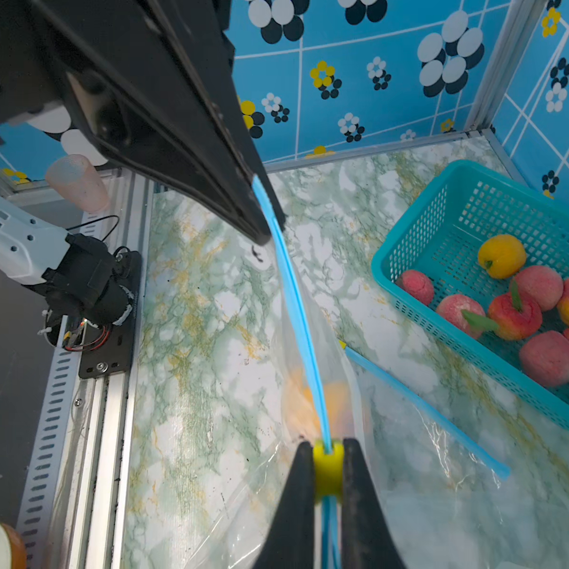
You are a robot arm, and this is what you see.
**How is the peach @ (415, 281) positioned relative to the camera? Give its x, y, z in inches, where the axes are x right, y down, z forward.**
(5.8, 0.2, 18.2)

